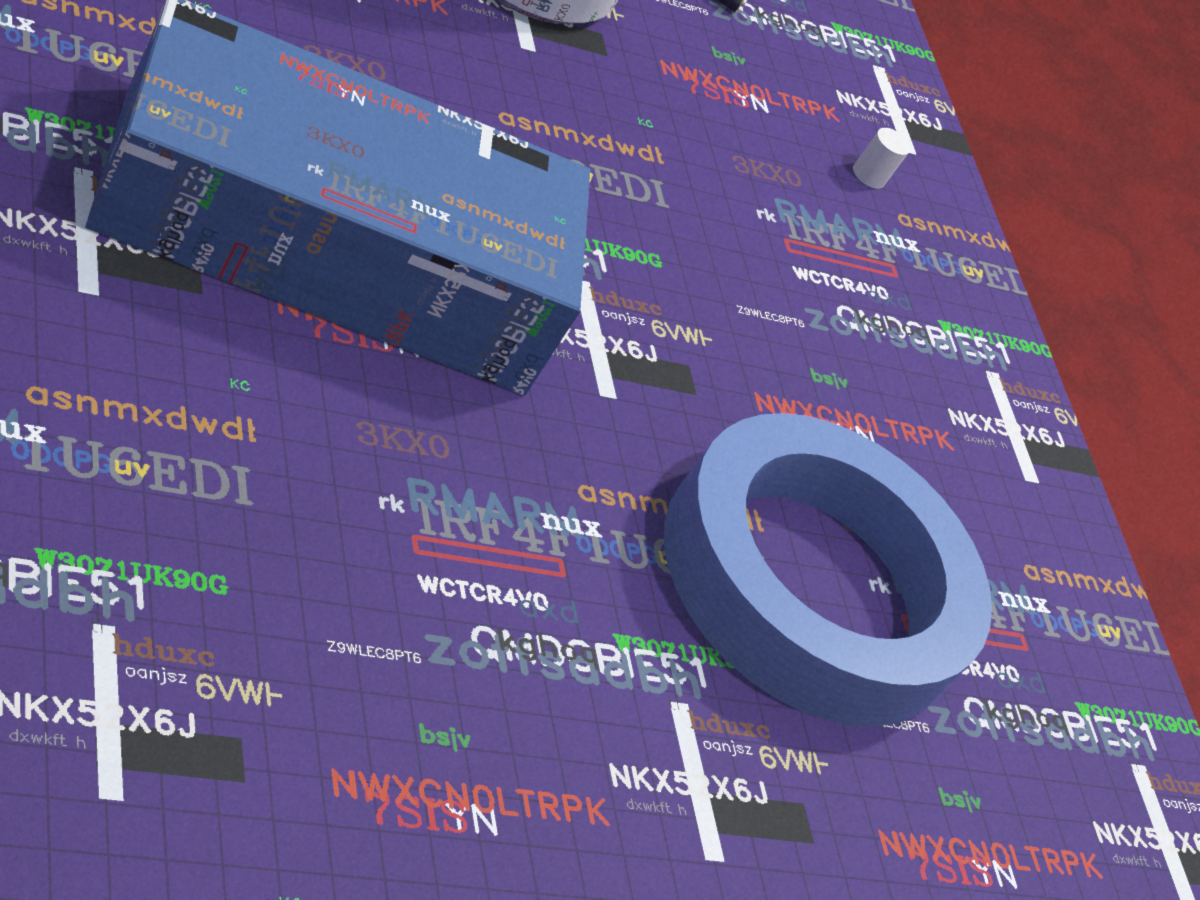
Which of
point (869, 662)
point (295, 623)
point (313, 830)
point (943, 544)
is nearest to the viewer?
point (313, 830)

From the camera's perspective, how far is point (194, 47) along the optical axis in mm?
739

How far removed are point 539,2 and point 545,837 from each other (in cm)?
38.0

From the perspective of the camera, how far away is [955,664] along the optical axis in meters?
0.74

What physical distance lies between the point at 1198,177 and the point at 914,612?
189.3cm

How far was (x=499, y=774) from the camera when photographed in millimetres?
661

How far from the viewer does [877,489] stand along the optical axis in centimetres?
79.0

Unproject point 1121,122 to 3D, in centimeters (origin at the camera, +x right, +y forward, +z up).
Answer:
(57.6, 255.8, 36.2)

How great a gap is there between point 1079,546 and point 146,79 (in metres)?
0.38

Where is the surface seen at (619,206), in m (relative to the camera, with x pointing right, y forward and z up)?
(0.007, 0.864, 0.091)

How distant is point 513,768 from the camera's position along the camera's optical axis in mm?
665

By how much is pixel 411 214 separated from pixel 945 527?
0.21 m

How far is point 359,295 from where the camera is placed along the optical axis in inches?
29.19

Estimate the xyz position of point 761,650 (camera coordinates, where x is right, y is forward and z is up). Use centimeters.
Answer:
(5.1, 72.4, -6.3)

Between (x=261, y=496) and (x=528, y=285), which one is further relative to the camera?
(x=528, y=285)

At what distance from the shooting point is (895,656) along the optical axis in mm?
734

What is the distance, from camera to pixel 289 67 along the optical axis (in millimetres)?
754

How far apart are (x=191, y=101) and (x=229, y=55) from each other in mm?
31

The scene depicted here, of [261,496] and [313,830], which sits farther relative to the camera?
[261,496]

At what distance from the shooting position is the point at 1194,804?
2.598ft

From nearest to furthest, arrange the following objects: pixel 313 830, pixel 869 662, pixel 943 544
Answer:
pixel 313 830
pixel 869 662
pixel 943 544
